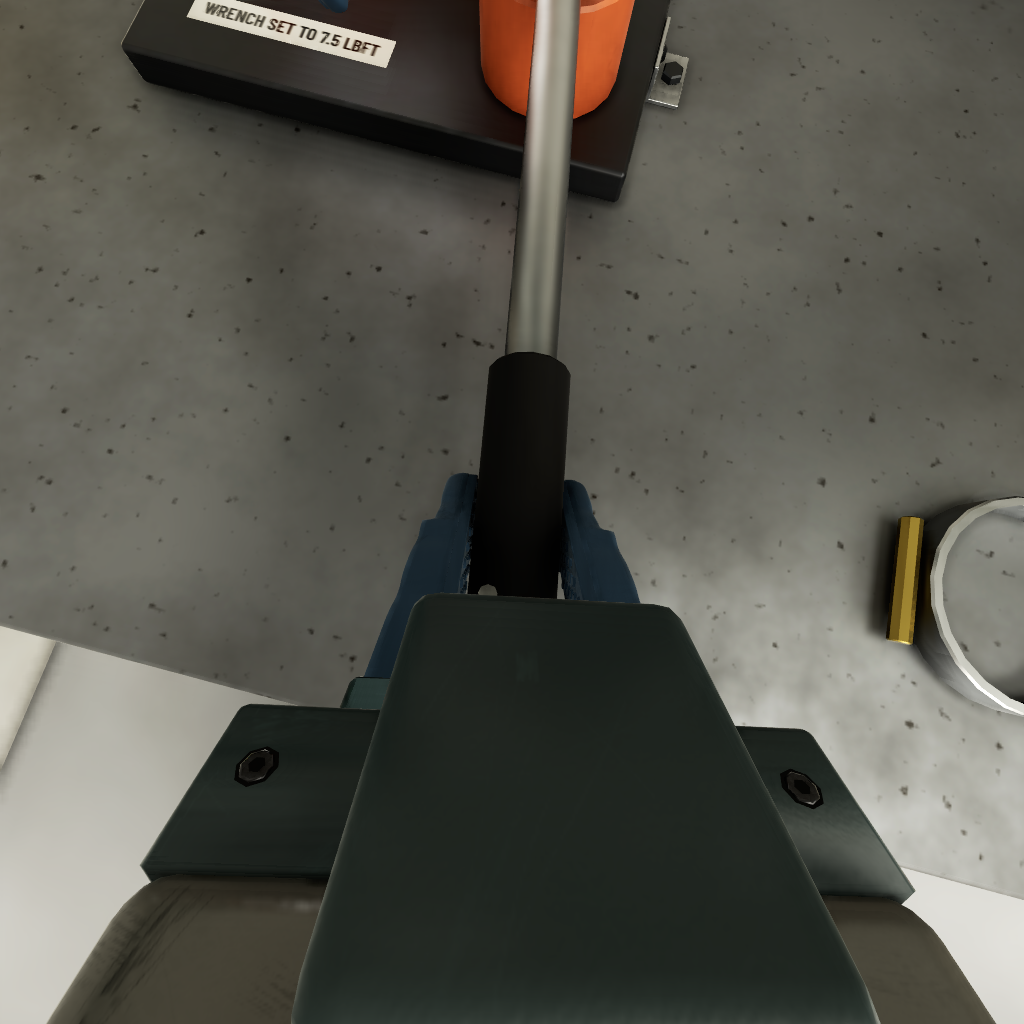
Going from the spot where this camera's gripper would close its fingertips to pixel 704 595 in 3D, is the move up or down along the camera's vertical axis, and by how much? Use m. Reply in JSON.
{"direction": "down", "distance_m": 0.050}

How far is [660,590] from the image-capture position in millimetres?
228

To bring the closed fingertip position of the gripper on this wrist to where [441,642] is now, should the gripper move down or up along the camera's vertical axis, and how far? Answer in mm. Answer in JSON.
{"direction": "down", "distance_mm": 19}

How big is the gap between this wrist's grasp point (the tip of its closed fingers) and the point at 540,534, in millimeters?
44

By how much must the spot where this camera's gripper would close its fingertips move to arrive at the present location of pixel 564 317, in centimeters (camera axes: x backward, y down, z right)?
(-8.4, -10.6, 2.9)

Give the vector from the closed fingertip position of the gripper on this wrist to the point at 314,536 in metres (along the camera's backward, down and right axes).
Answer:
(-0.058, 0.019, -0.103)

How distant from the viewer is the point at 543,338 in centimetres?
14.3

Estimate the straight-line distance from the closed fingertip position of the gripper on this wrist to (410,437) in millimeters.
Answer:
95

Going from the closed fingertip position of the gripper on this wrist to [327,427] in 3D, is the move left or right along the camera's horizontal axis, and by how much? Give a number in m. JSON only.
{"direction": "left", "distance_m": 0.101}

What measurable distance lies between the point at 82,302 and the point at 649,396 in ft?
1.051

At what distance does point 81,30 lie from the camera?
274 millimetres

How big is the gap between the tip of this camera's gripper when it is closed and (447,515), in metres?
0.042

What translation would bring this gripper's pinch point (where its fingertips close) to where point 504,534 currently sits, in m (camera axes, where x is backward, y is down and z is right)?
(0.042, 0.012, -0.004)

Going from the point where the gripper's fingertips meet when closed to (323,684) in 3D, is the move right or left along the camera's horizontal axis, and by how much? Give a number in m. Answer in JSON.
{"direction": "left", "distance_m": 0.094}

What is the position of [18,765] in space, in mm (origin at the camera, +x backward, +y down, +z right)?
(-1003, 582, -1132)

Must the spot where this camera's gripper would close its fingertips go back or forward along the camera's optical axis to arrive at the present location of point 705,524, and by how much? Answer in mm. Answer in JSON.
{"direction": "forward", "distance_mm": 66}

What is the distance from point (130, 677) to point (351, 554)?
1.223 m

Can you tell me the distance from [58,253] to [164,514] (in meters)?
0.168

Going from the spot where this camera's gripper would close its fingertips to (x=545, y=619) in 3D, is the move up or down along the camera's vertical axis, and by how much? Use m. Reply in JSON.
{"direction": "down", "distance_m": 0.018}

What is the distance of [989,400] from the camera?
0.832ft
